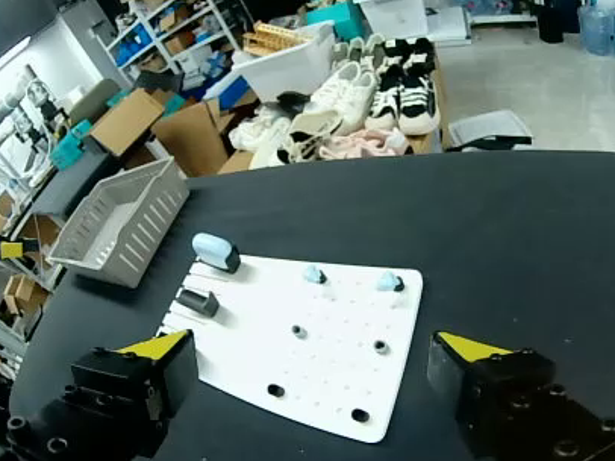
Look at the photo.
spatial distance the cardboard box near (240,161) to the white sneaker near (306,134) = 0.355 m.
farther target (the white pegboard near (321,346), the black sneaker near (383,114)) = The black sneaker.
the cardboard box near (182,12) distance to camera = 2.945 m.
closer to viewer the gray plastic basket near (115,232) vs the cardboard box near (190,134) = The gray plastic basket.
